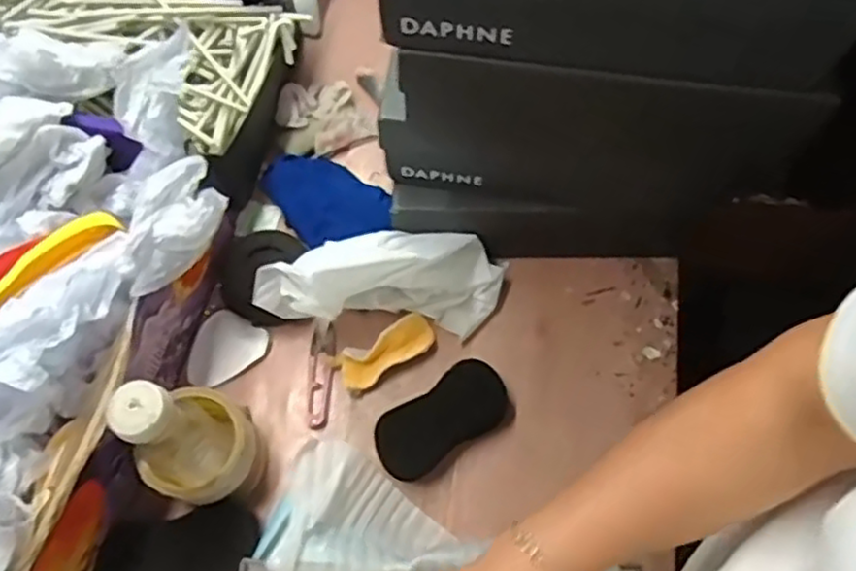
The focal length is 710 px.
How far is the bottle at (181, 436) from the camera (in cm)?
56.1
